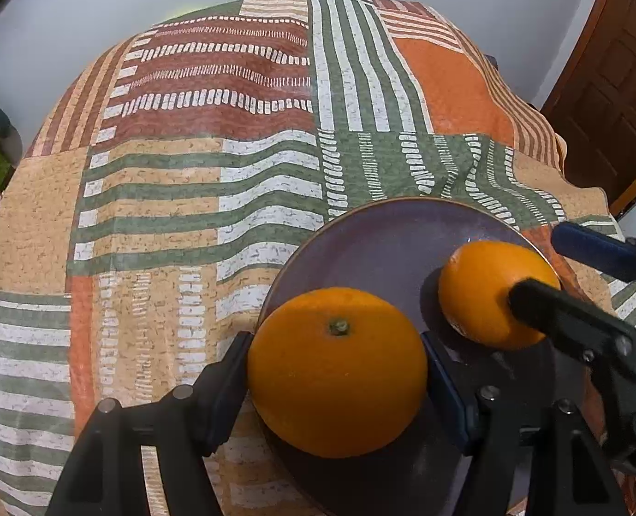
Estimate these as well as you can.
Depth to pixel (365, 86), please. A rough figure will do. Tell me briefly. Looks like 0.23 meters.
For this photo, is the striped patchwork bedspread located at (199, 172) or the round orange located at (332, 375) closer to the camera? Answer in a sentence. The round orange is nearer the lens.
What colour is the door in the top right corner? The door is brown.
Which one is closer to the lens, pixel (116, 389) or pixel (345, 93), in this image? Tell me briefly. Pixel (116, 389), by the look of it.
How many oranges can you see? There are two oranges.
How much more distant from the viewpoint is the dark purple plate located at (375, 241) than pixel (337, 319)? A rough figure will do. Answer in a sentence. The dark purple plate located at (375, 241) is farther by 0.06 meters.
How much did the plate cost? Can't tell from the photo.
